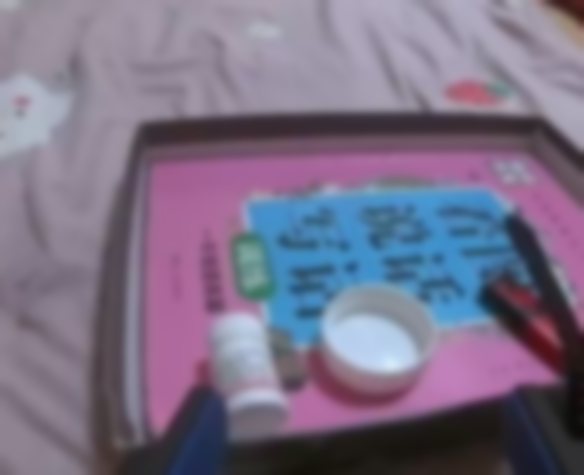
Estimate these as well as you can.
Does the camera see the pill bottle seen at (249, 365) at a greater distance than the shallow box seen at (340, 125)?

Nope.

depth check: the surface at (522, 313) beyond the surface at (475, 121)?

Nope.

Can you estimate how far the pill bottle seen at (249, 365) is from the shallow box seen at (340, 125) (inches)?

8.3 inches.

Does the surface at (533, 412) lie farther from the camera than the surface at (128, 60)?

Nope.

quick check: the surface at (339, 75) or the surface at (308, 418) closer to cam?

The surface at (308, 418).

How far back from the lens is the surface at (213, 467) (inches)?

4.2 inches.

